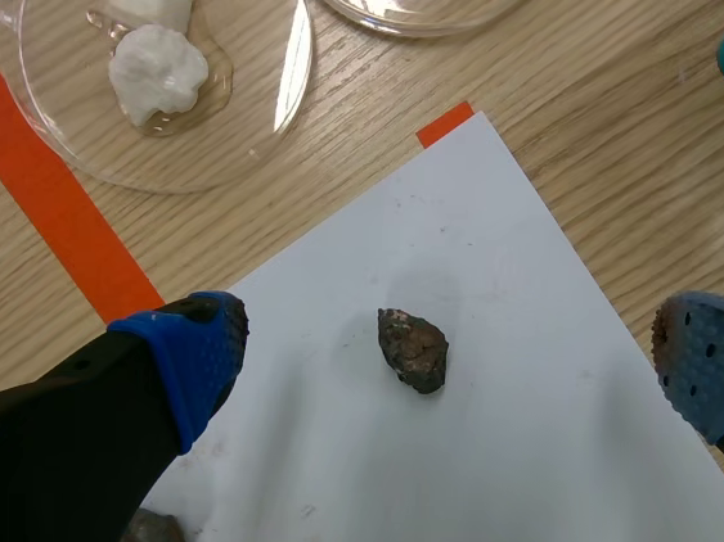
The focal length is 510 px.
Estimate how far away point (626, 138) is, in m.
0.160
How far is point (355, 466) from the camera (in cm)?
16.5
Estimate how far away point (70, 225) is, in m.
0.160
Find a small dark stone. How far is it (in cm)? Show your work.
Position in the image: (413, 346)
Edges: (413, 316), (413, 387)
Size in pixels = 387 - 316 = 71 px
Real size ≈ 2.1 cm
Depth = focal length × real size / size in pixels = 510 × 2.1 / 71 = 15.1 cm
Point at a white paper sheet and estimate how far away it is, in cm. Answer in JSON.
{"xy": [545, 487], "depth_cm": 16.6}
